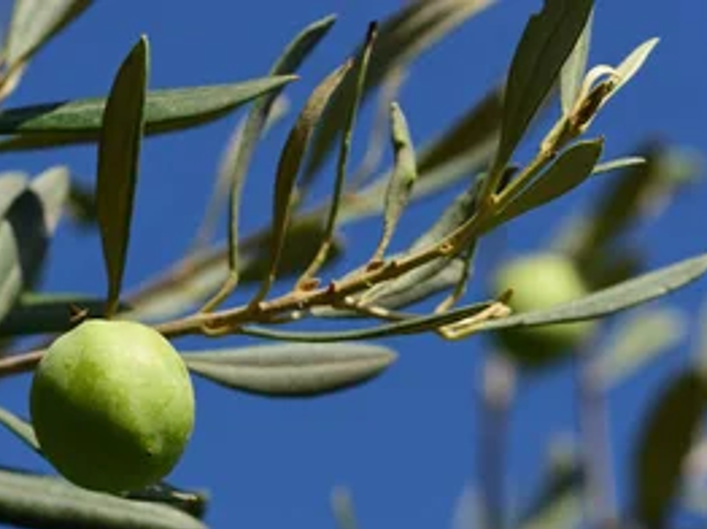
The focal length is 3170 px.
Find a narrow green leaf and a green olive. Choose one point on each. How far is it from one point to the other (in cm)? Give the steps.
Narrow green leaf: pixel (95, 109), depth ≈ 40.1 cm
Green olive: pixel (111, 406), depth ≈ 36.6 cm
Gap in the image plane ≈ 3.9 cm
Depth gap = 40.1 − 36.6 = 3.5 cm
Straight-line distance = √(gap in the image plane² + depth gap²) = √(3.9² + 3.5²) = 5.2 cm
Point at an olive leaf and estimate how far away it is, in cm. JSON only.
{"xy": [6, 489], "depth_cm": 40.9}
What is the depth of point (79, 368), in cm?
36.8
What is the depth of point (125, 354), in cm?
36.9
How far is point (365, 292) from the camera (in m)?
0.400
